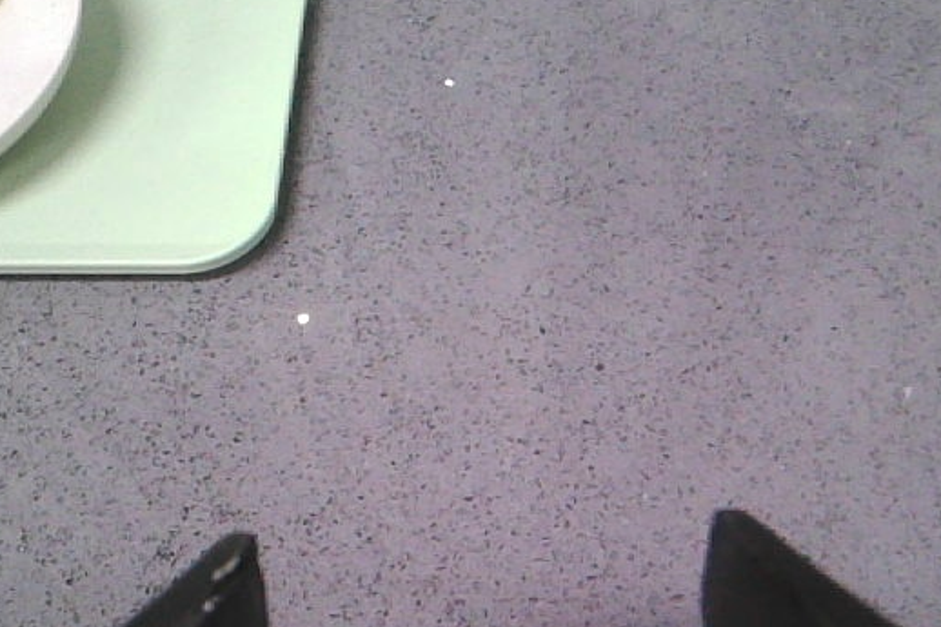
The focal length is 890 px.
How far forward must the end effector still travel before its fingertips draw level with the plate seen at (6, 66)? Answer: 13.5 in.
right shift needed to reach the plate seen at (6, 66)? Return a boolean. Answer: False
